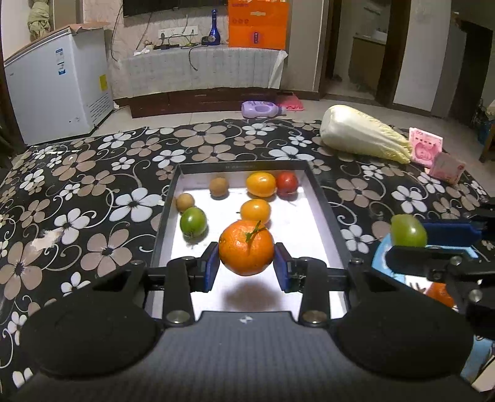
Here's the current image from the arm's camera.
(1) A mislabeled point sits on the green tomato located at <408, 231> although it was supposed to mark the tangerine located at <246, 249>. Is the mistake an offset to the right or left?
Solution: right
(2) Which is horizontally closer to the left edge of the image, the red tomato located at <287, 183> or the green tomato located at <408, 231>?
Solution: the red tomato
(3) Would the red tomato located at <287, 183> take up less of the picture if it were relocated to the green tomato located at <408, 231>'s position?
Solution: no
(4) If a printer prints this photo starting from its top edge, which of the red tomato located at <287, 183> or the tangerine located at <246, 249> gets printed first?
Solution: the red tomato
